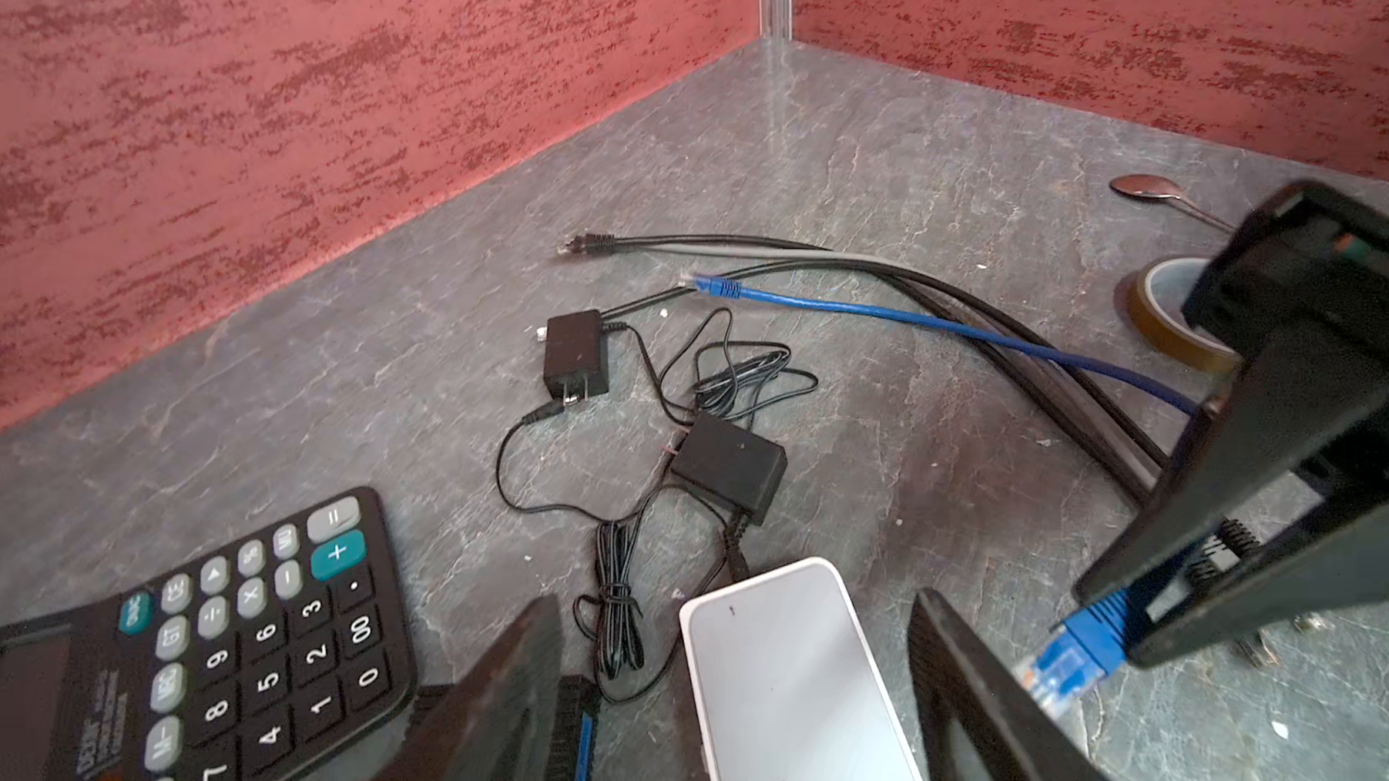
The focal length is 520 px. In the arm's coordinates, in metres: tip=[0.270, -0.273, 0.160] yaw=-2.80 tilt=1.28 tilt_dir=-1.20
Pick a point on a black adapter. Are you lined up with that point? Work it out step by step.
Black adapter: pixel (726, 464)
Going straight down, the gripper lands at: (759, 763)
Error right in the image: about -0.010 m
Error up in the image: about 0.111 m
Image right, in the arm's axes = (cos(yaw), sin(yaw)) = (cos(-2.80), sin(-2.80)) = (-0.942, -0.335)
Image up, in the arm's axes = (-sin(yaw), cos(yaw)) = (0.335, -0.942)
Move = error right * image right + error up * image up = -0.010 * (-0.942, -0.335) + 0.111 * (0.335, -0.942) = (0.047, -0.101) m
New position = tip + move = (0.270, -0.273) + (0.047, -0.101) = (0.317, -0.374) m
Distance to move = sqrt(0.047^2 + (-0.101)^2) = 0.111 m
Lined up (within 0.02 m)? 0.111 >= 0.02, so no
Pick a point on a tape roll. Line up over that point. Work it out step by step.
Tape roll: pixel (1163, 283)
Going straight down, the gripper lands at: (759, 763)
Error right in the image: about 0.280 m
Error up in the image: about 0.233 m
Image right, in the arm's axes = (cos(yaw), sin(yaw)) = (cos(-2.80), sin(-2.80)) = (-0.942, -0.335)
Image up, in the arm's axes = (-sin(yaw), cos(yaw)) = (0.335, -0.942)
Move = error right * image right + error up * image up = 0.280 * (-0.942, -0.335) + 0.233 * (0.335, -0.942) = (-0.186, -0.313) m
New position = tip + move = (0.270, -0.273) + (-0.186, -0.313) = (0.084, -0.586) m
Distance to move = sqrt((-0.186)^2 + (-0.313)^2) = 0.364 m
Lined up already (within 0.02 m)? 0.364 >= 0.02, so no
